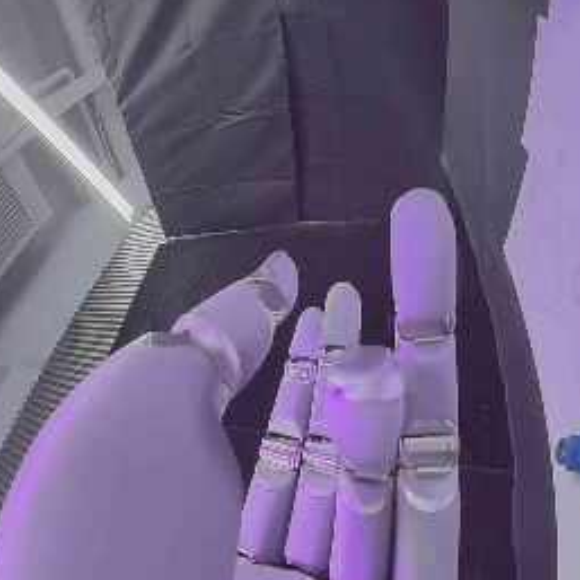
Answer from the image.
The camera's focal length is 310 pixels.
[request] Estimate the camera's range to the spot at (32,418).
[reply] 0.99 m
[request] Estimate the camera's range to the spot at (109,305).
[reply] 1.36 m
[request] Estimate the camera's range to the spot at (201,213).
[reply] 1.51 m
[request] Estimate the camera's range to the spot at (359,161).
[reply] 1.24 m
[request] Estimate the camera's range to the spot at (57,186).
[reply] 1.88 m
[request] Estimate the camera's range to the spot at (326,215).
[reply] 1.40 m
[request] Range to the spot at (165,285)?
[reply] 1.34 m
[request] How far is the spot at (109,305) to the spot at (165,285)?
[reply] 0.34 m
